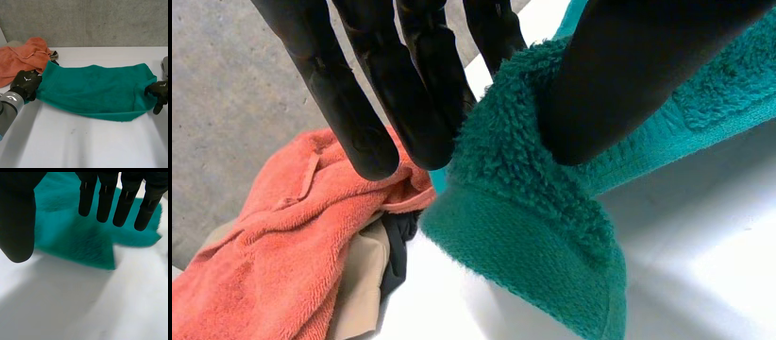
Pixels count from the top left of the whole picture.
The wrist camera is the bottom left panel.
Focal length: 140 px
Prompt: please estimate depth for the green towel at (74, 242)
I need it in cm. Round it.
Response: 21cm

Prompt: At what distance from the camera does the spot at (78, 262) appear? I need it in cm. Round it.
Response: 19cm

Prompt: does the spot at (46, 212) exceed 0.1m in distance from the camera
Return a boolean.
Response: true

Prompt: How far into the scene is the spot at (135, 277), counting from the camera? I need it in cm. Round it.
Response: 21cm

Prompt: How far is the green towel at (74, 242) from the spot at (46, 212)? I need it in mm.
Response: 68mm

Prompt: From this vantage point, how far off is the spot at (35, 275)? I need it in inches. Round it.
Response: 6in

